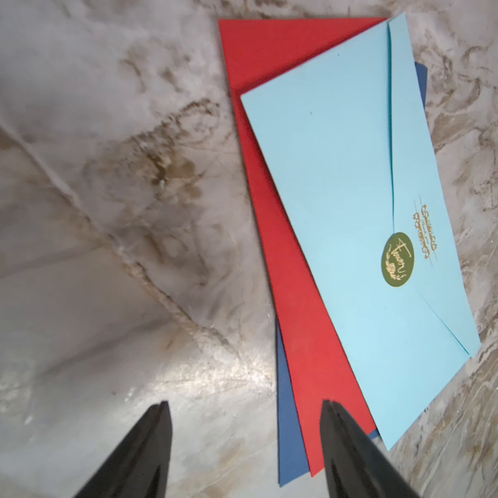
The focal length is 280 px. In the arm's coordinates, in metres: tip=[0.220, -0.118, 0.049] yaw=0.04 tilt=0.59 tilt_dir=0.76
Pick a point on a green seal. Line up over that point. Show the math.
Green seal: at (399, 253)
Spot straight below the gripper: (209, 365)
Error right in the picture ≈ 0.126 m
Error up in the picture ≈ 0.044 m
Picture right, in the arm's axes = (cos(yaw), sin(yaw)) = (cos(0.04), sin(0.04)) = (0.999, 0.040)
Picture up, in the arm's axes = (-sin(yaw), cos(yaw)) = (-0.040, 0.999)
Move = error right * picture right + error up * picture up = 0.126 * (0.999, 0.040) + 0.044 * (-0.040, 0.999) = (0.124, 0.049) m
New position = tip + move = (0.220, -0.118) + (0.124, 0.049) = (0.344, -0.069) m
Distance to move = sqrt(0.124^2 + 0.049^2) = 0.133 m
Already lined up (within 0.02 m)? 0.133 >= 0.02, so no
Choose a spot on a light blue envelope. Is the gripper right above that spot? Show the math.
Light blue envelope: at (335, 116)
Spot straight below the gripper: (209, 365)
Error right in the picture ≈ 0.070 m
Error up in the picture ≈ 0.114 m
Picture right, in the arm's axes = (cos(yaw), sin(yaw)) = (cos(0.04), sin(0.04)) = (0.999, 0.040)
Picture up, in the arm's axes = (-sin(yaw), cos(yaw)) = (-0.040, 0.999)
Move = error right * picture right + error up * picture up = 0.070 * (0.999, 0.040) + 0.114 * (-0.040, 0.999) = (0.065, 0.117) m
New position = tip + move = (0.220, -0.118) + (0.065, 0.117) = (0.285, -0.001) m
Distance to move = sqrt(0.065^2 + 0.117^2) = 0.134 m
Lined up (within 0.02 m)? 0.134 >= 0.02, so no
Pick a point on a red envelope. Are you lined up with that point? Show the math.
Red envelope: at (266, 45)
Spot straight below the gripper: (209, 365)
Error right in the picture ≈ 0.027 m
Error up in the picture ≈ 0.136 m
Picture right, in the arm's axes = (cos(yaw), sin(yaw)) = (cos(0.04), sin(0.04)) = (0.999, 0.040)
Picture up, in the arm's axes = (-sin(yaw), cos(yaw)) = (-0.040, 0.999)
Move = error right * picture right + error up * picture up = 0.027 * (0.999, 0.040) + 0.136 * (-0.040, 0.999) = (0.022, 0.137) m
New position = tip + move = (0.220, -0.118) + (0.022, 0.137) = (0.242, 0.019) m
Distance to move = sqrt(0.022^2 + 0.137^2) = 0.139 m
Lined up (within 0.02 m)? 0.139 >= 0.02, so no
